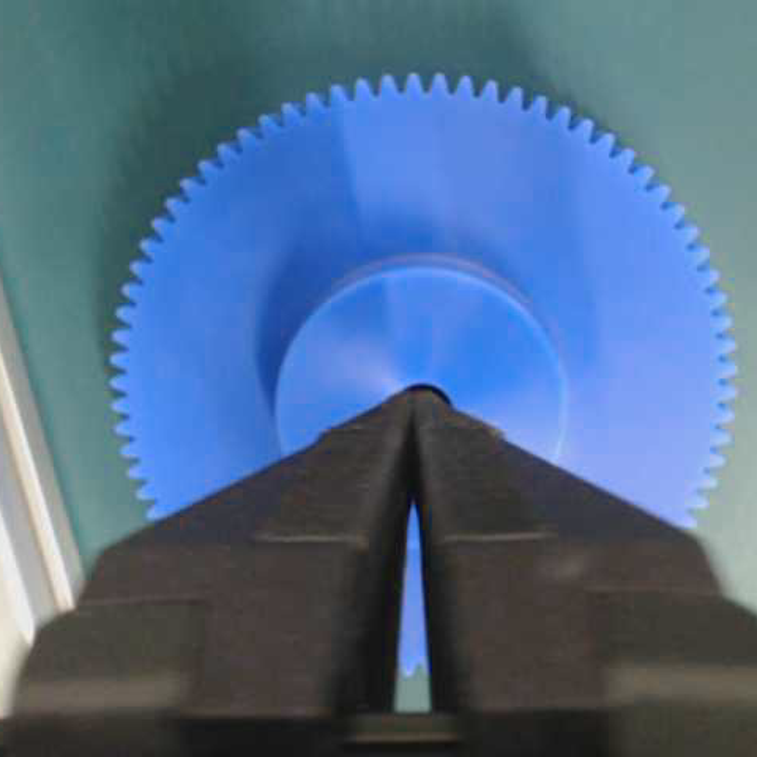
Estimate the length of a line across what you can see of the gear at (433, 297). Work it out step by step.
True span ~ 11.9 cm
Edge pixels: (126, 294), (725, 301)
Span in the image = sqrt((725 - 126)**2 + (301 - 294)**2) = 599 px
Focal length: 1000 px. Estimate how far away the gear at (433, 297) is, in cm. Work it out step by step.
Distance from the camera = focal length * true span / span in the image = 1000 * 11.9 / 599 = 19.9 cm
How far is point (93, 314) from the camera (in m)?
0.212
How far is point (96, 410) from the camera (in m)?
0.216
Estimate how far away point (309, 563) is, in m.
0.094
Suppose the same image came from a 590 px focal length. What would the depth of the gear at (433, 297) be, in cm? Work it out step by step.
Distance from the camera = focal length * true span / span in the image = 590 * 11.9 / 599 = 11.7 cm
